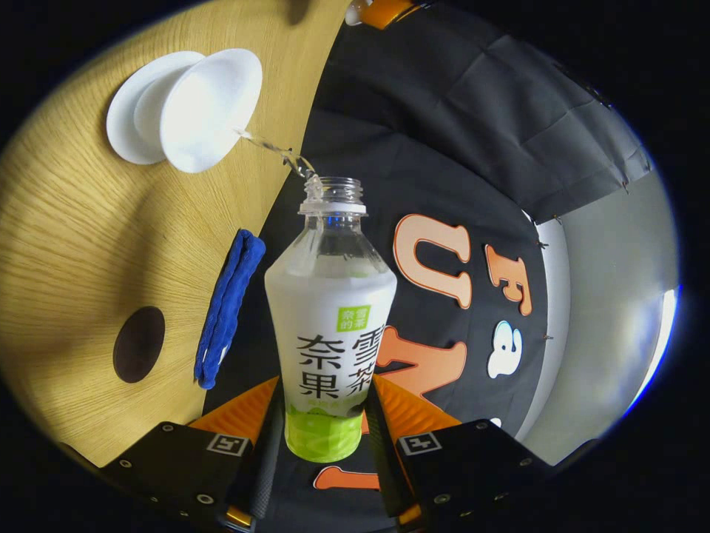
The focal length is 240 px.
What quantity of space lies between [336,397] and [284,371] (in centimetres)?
3.0

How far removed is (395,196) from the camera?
75.9cm

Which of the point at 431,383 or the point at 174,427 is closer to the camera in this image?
the point at 174,427

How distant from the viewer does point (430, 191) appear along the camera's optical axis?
0.826m

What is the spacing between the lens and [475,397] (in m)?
0.588

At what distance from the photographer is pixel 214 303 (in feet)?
1.156

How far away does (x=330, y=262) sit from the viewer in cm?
8.8

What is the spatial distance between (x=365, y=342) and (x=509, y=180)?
4.154ft

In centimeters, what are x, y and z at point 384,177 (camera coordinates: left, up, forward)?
(-11.3, 35.3, 77.6)

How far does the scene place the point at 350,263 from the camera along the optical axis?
0.293 feet

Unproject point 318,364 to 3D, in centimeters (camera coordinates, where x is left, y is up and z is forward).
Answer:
(1.5, -4.7, 9.2)

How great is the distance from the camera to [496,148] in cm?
76.4

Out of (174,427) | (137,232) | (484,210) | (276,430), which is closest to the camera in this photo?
(174,427)

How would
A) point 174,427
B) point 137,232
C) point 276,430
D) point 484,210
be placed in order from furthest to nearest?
1. point 484,210
2. point 137,232
3. point 276,430
4. point 174,427

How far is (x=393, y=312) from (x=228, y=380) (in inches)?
18.13

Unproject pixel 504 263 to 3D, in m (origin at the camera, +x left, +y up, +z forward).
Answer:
(-0.643, 0.017, 0.871)

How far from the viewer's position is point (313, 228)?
0.098 m

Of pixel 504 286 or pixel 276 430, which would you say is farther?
pixel 504 286

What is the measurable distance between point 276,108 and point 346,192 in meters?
0.425

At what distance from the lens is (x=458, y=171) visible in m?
0.903

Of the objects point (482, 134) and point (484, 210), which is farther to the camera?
point (484, 210)

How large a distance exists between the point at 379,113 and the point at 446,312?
83.3 cm

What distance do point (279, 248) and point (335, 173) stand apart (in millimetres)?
350
